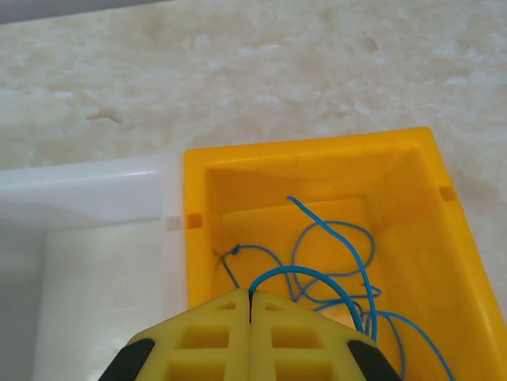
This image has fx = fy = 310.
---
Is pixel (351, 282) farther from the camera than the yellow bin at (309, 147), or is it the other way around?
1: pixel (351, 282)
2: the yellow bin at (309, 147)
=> 1
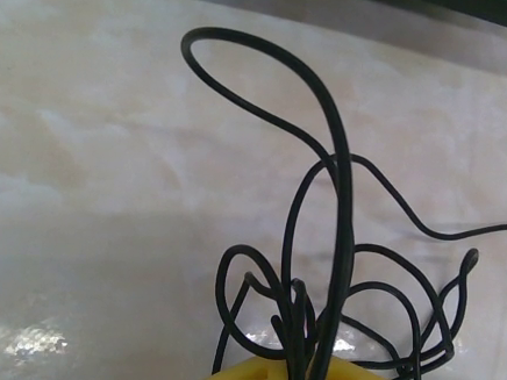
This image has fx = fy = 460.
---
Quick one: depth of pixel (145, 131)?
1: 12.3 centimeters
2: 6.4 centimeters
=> 1
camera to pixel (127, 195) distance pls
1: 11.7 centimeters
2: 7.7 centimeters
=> 1
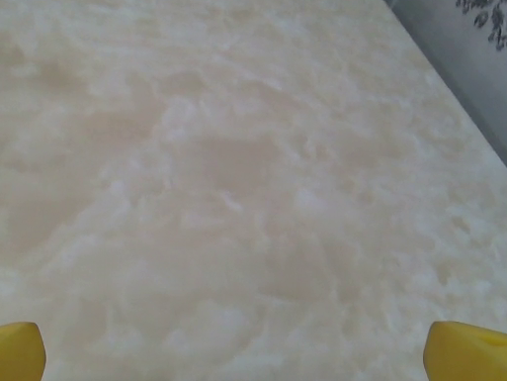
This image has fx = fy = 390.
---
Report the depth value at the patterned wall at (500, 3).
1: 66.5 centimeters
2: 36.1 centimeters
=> 2
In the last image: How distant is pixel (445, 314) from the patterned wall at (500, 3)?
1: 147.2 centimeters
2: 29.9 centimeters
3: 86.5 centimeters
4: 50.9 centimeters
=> 2
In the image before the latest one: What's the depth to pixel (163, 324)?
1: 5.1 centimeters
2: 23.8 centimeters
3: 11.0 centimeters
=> 3
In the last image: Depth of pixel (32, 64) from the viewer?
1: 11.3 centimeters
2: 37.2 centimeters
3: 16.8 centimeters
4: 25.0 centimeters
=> 4
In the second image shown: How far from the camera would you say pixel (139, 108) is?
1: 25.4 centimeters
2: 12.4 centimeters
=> 2
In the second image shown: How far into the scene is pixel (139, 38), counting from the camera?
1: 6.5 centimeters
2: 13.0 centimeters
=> 2
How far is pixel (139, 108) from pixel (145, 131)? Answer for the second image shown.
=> 0.7 centimeters
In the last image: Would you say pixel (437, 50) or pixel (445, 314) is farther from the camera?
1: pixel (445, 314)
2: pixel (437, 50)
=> 2
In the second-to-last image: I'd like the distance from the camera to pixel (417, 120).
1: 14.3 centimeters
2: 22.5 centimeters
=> 1
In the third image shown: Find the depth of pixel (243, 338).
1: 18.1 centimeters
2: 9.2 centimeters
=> 1
